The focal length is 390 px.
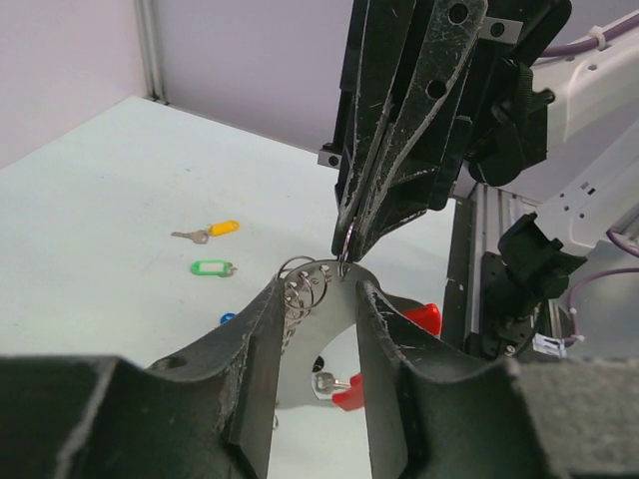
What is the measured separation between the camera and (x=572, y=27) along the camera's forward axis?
0.572m

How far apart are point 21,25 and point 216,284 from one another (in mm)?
459

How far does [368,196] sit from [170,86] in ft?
2.804

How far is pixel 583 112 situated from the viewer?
0.977 ft

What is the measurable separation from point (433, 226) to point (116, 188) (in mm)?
525

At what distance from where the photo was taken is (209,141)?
74.0 centimetres

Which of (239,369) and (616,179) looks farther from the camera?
(616,179)

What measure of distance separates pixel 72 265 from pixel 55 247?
1.65 inches

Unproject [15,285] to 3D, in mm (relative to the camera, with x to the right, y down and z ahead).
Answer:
(-364, 51, 457)

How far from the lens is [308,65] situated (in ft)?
2.438

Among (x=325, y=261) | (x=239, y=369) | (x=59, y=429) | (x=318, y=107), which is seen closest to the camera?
(x=59, y=429)

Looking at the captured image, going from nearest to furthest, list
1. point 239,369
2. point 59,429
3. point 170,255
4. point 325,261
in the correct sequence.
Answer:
point 59,429 < point 239,369 < point 325,261 < point 170,255

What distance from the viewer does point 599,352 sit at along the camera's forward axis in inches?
21.25

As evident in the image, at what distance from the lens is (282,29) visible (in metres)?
0.714

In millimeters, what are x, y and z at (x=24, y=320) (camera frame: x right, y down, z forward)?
(-332, 87, 429)

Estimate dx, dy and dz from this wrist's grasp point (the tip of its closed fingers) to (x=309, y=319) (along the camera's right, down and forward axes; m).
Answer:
(-0.004, 0.017, 0.024)

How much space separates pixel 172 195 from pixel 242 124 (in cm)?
32.1

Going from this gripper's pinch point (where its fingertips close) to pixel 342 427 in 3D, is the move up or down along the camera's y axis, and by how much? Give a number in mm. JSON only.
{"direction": "down", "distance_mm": 178}

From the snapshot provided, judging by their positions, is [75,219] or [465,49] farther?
[75,219]

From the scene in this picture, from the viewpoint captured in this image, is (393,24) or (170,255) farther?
(170,255)

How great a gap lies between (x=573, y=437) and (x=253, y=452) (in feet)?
0.235

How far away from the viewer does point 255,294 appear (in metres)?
0.510

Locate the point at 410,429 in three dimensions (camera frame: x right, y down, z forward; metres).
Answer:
(0.014, 0.029, 0.061)

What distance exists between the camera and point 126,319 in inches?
17.83

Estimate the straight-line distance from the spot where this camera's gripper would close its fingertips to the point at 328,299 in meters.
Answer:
0.023

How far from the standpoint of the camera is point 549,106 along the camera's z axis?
28.7 centimetres

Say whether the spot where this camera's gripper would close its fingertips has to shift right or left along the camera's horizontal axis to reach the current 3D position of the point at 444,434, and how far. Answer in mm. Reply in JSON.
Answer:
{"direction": "right", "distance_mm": 19}
